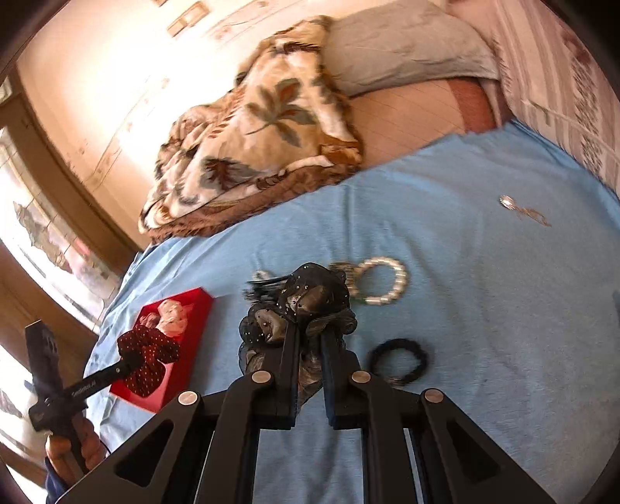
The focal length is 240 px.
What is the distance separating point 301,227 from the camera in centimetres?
42.1

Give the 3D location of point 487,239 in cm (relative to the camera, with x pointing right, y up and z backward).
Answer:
(21.0, 3.3, -21.6)

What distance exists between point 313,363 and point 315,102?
430 mm

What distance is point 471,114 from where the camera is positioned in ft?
1.118

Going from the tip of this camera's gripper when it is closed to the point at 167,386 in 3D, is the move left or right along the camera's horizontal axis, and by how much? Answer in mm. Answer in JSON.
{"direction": "left", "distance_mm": 197}

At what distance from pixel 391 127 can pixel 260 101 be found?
0.277 metres

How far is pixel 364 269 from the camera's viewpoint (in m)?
0.287

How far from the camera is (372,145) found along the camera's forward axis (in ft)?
1.470

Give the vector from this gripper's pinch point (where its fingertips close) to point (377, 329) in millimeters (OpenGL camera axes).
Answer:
(71, -26, -101)

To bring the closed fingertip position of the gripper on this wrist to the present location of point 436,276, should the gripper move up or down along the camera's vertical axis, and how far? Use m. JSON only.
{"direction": "up", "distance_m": 0.027}

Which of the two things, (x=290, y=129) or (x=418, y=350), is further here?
(x=290, y=129)

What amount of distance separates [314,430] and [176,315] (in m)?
0.315

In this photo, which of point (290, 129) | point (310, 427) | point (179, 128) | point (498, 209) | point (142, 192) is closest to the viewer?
point (310, 427)

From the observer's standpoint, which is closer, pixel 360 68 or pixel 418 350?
pixel 418 350

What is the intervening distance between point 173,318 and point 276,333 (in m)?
0.347

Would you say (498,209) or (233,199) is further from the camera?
(233,199)

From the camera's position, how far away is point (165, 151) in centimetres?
74.4

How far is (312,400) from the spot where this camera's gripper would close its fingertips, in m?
0.124

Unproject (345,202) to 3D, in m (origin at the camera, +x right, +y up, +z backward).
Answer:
(0.069, 0.114, -0.405)

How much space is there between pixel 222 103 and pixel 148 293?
25.41 inches

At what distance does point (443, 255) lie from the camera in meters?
0.240

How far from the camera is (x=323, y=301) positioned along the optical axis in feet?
0.392

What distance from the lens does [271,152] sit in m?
0.449

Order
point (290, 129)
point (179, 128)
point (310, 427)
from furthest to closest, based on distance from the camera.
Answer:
point (179, 128) → point (290, 129) → point (310, 427)

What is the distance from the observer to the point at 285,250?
397mm

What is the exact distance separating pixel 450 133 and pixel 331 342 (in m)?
0.526

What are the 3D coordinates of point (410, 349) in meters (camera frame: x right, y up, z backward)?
(0.096, -0.076, -0.196)
